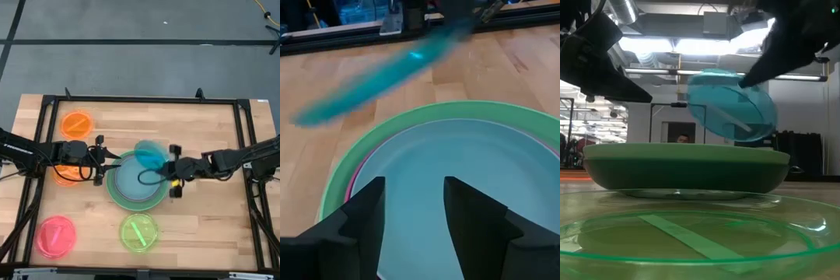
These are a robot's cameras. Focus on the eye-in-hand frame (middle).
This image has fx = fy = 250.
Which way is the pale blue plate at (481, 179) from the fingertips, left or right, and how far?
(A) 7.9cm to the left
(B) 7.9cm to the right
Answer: B
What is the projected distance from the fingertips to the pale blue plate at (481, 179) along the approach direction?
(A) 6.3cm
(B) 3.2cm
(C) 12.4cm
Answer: C
